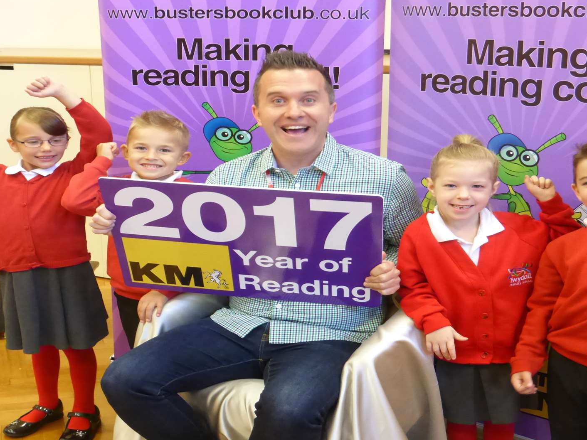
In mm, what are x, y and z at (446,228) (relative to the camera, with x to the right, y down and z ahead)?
(416, 23, 1791)

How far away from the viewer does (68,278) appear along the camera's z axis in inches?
89.6

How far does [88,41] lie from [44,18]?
0.40 metres

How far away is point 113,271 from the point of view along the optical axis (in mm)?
2250

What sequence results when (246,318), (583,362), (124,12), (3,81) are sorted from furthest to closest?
(3,81) > (124,12) > (246,318) > (583,362)

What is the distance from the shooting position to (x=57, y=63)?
3774mm

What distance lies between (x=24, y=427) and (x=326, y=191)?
1601mm

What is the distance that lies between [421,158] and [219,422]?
107 cm

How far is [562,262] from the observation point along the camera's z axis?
1.71 metres

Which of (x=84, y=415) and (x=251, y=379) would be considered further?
(x=84, y=415)

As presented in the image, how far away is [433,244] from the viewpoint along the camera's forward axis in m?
1.79

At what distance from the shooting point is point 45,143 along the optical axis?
7.21 feet

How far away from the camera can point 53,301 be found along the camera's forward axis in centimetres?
227

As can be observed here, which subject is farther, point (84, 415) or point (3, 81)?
point (3, 81)

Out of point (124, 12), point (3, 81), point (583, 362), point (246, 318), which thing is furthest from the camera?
point (3, 81)

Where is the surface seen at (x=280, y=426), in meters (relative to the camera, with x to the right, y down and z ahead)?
(-0.03, 0.51, 1.60)

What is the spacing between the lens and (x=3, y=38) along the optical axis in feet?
16.0

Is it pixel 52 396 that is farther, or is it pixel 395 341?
pixel 52 396

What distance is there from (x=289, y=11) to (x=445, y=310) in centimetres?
113

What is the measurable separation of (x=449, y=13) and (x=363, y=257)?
0.86 meters

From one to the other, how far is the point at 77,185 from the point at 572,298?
1.49m

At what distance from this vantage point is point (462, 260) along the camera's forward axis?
5.84ft

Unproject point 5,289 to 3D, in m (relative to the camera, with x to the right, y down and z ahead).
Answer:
(-1.00, 0.24, 2.28)
